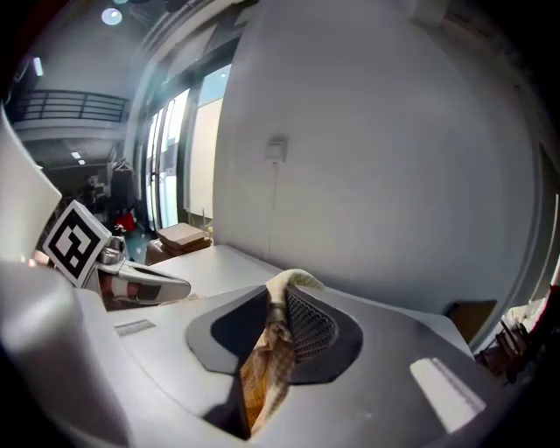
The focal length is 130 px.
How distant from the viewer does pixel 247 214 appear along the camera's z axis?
0.67 metres

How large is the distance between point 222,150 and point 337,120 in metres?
0.59

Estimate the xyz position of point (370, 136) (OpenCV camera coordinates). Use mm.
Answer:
(354, -323, 399)

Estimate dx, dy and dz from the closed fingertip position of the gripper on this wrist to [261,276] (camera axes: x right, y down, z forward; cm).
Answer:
(-6.6, 17.5, 40.8)

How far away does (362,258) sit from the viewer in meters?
0.48

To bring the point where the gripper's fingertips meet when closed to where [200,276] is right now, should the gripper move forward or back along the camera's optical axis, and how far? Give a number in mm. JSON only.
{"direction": "forward", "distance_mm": 346}

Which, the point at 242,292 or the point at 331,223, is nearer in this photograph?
the point at 242,292

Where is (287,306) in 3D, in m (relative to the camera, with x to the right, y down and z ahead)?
(0.007, 0.075, 0.102)

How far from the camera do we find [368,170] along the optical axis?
1.404 ft

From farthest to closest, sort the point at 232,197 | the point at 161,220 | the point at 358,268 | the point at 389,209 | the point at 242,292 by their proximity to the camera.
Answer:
the point at 161,220 → the point at 232,197 → the point at 358,268 → the point at 389,209 → the point at 242,292

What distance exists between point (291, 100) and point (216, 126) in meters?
0.92

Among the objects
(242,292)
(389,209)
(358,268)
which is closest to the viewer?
(242,292)

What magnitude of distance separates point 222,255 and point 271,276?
28.5 cm

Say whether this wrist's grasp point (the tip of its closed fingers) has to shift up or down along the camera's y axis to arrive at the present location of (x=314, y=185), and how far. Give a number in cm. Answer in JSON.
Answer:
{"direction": "up", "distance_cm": 19.8}

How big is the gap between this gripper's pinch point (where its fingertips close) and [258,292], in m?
0.01

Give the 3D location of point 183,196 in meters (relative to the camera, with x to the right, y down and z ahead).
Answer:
(-1.105, -0.279, 1.321)

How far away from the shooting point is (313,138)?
19.07 inches

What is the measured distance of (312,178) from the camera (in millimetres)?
517

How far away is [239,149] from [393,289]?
1001mm

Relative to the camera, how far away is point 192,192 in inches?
50.94

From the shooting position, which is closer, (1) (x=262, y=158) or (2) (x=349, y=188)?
(2) (x=349, y=188)

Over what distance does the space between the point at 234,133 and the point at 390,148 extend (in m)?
0.73

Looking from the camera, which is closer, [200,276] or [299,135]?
[200,276]

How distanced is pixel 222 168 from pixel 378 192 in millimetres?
754

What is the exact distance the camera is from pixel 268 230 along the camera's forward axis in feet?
2.08

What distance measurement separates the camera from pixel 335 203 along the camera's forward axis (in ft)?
1.64

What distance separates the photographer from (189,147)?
1.20 m
